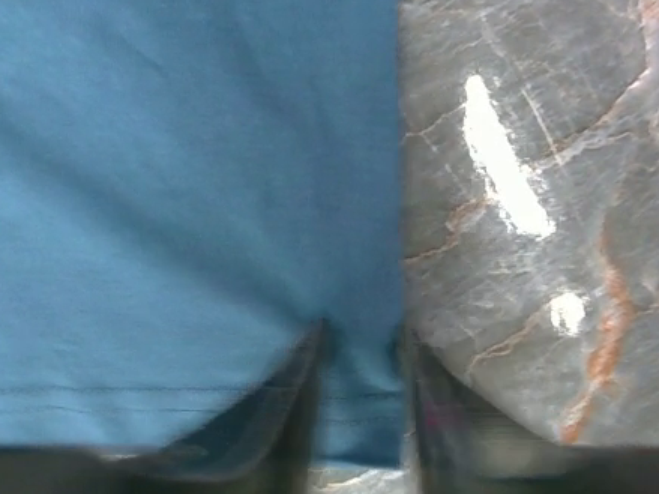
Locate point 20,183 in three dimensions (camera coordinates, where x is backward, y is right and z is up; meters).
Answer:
(-0.147, -0.075, 0.015)

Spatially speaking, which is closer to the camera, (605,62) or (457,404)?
(457,404)

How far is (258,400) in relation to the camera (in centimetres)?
9.7

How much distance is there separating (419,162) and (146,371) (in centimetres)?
9.0

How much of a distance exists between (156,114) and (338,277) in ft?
0.188

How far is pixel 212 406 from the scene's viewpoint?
160 millimetres

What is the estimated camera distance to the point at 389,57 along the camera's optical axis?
13.3cm

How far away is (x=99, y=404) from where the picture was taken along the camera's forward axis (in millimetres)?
162

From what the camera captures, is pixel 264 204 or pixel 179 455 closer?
pixel 179 455

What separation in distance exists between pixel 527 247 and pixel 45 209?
0.388 feet

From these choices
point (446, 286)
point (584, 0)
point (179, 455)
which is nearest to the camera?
point (179, 455)

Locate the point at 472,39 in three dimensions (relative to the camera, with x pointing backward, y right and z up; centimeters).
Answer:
(-13.0, 3.2, 4.7)

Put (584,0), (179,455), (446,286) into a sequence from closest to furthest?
(179,455) < (584,0) < (446,286)

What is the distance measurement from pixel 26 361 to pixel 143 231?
0.051 metres

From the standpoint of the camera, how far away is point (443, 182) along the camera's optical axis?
0.458ft

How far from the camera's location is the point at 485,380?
0.152 m

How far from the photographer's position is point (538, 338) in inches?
5.81

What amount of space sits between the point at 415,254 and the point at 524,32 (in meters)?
0.057

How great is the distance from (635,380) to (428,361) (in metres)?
0.070

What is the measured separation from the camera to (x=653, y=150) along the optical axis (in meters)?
0.132

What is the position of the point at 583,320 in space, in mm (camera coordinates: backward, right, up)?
(-145, 65, -19)

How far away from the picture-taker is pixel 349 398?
0.512 feet

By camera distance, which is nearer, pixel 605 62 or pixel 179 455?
pixel 179 455
